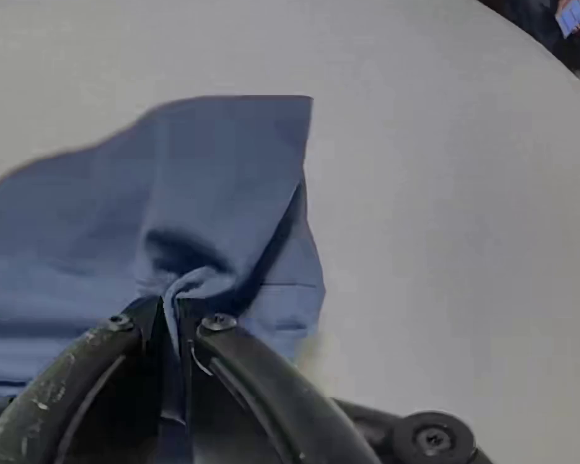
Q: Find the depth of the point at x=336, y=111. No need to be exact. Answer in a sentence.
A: I'd say 0.24 m.
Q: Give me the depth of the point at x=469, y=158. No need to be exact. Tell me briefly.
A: 0.23 m from the camera.
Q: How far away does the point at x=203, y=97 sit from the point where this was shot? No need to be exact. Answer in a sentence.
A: I'd estimate 0.23 m.
